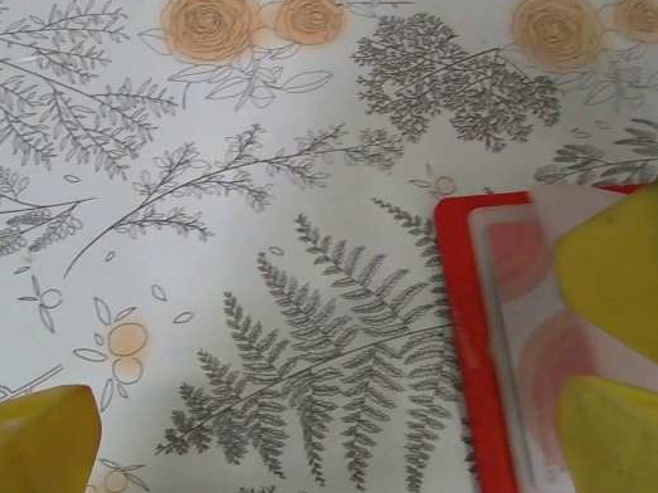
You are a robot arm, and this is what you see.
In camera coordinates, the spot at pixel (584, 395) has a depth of 86 millimeters.
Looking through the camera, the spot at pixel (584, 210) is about 171 millimeters away.
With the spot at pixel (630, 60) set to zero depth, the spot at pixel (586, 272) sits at -106 millimeters.
